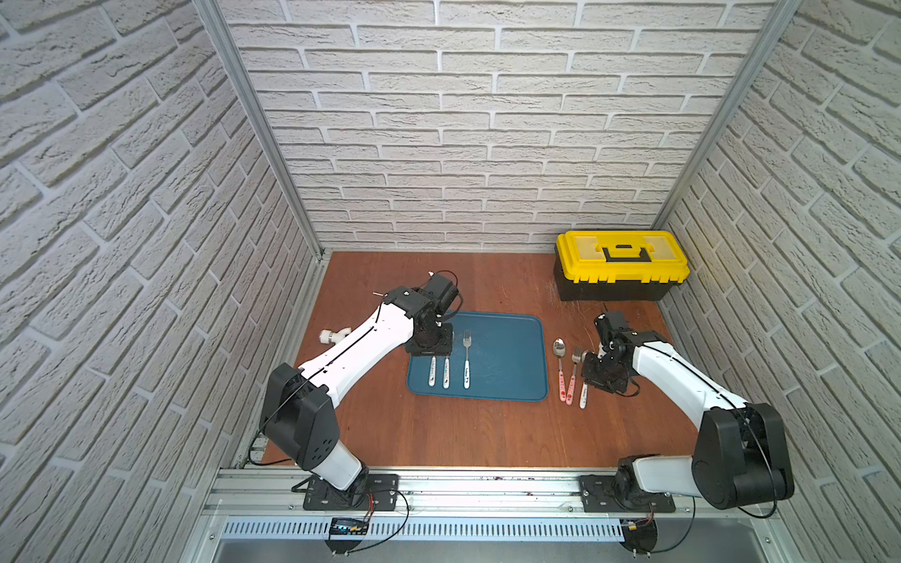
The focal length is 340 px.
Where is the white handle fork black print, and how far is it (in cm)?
(467, 340), 99.6 cm
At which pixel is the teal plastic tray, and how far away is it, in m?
(507, 351), 0.978 m
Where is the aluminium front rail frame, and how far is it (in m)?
(430, 508), 0.745 m
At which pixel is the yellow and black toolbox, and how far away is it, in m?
(589, 266), 0.977 m
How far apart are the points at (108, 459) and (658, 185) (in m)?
1.398
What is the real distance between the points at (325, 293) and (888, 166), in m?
1.279
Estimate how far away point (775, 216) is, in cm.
73.4
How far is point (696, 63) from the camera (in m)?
0.798
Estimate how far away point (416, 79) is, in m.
0.823
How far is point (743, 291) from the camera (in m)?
0.816
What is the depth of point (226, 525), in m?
0.720
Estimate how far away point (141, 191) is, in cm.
56.7
